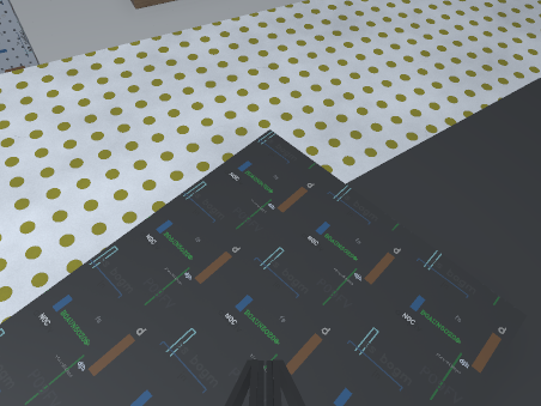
Is the surface at (423, 23) nearer the camera than the surface at (14, 350), or is it the reverse? Format: JSON
Answer:
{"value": "surface at (14, 350)"}
For the surface at (423, 258) and the book at (183, 338), whose distance to the camera is larger? Format: JSON
Answer:
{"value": "surface at (423, 258)"}
what is distance of the surface at (70, 326) to the camera
(in centimeters) Roughly is fine. Format: JSON
Answer:
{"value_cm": 17}
ok so the surface at (52, 359) and the surface at (183, 201), which one is further away from the camera in this shot
Format: JSON
Answer:
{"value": "surface at (183, 201)"}
What distance is the surface at (181, 35) from the camera at (centimeters)? Roughly is fine. Format: JSON
Answer:
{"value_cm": 32}
The surface at (181, 35) is how far from the book at (183, 338) (centimeters)? Roughly is fine. Format: JSON
Answer:
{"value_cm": 24}
